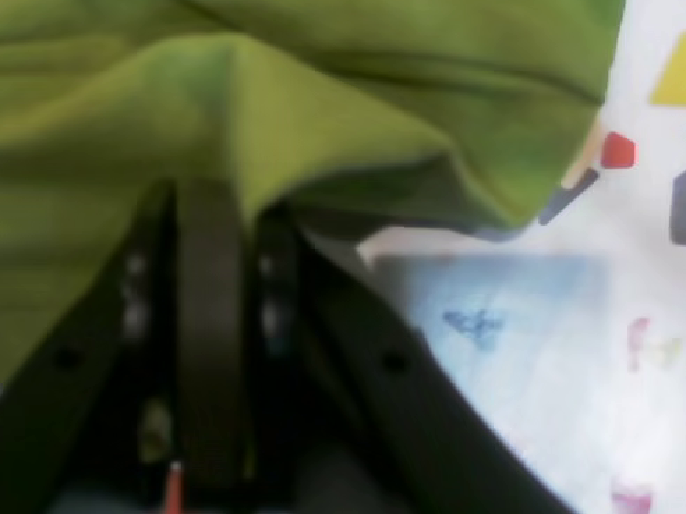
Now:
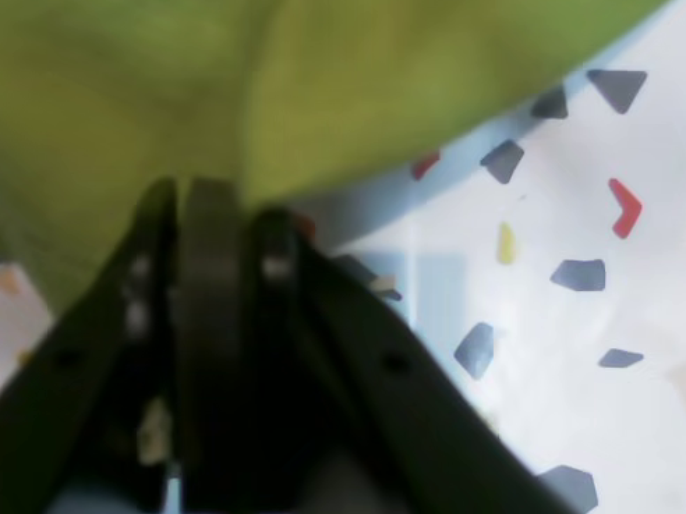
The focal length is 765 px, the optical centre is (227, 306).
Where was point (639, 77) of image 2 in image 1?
[495, 316]
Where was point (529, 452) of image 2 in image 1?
out of view
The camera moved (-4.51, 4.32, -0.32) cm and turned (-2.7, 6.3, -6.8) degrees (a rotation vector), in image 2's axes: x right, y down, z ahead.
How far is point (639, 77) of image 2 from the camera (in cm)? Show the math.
Same point in image 1: (495, 316)
Lens distortion: small
Without the rotation = (495, 316) rotated by (2.7, -6.3, 6.8) degrees = (403, 306)
Parallax in x = 403 − 639 = -236 px
Pixels from centre = 403 − 227 = 176 px
Depth = (focal length × move right − pixels from centre × move ahead) ÷ parallax = (765 × (-4.51) − 176 × (-0.32)) ÷ (-236) = (-3450.15 − (-56.32)) ÷ (-236) = -3393.83 ÷ (-236) = 14.4 cm
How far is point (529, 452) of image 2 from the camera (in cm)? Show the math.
Same point in image 1: out of view, so can't triangulate
Depth by eye ≈ 16.6 cm
